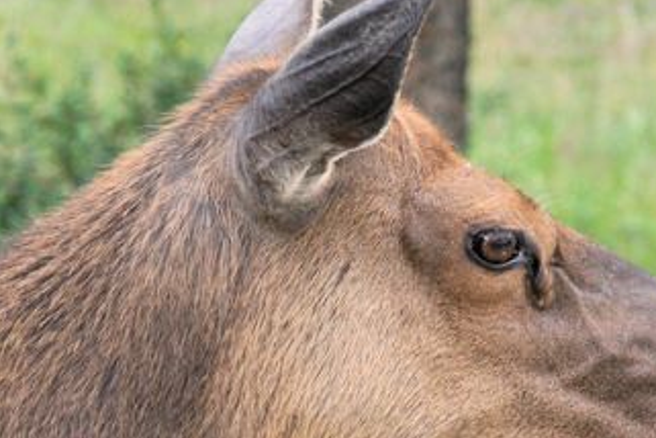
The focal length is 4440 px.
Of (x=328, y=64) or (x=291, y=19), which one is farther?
(x=291, y=19)

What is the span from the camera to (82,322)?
760 centimetres

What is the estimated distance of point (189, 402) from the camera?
294 inches

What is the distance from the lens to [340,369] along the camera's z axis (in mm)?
7626

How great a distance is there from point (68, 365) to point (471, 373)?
2.49ft

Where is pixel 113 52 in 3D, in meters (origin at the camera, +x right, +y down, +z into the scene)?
(-1.30, -1.01, 27.03)

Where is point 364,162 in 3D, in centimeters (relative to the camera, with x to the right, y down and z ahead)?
(6, -10, 770)

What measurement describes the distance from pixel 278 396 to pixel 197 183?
0.40 metres

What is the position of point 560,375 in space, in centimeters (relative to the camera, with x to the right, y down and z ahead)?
(42, 28, 800)

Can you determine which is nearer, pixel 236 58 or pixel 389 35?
pixel 389 35

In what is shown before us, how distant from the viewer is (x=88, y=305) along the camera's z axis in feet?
25.0

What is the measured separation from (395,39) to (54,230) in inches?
46.9

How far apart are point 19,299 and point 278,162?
623 mm

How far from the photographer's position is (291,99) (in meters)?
7.15

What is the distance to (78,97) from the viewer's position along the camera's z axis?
15703mm

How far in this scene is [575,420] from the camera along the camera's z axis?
8.04 m

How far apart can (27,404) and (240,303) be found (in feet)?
1.30

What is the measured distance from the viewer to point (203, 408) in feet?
24.6

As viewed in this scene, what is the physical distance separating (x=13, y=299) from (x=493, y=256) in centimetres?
84

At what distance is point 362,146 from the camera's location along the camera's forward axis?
727cm
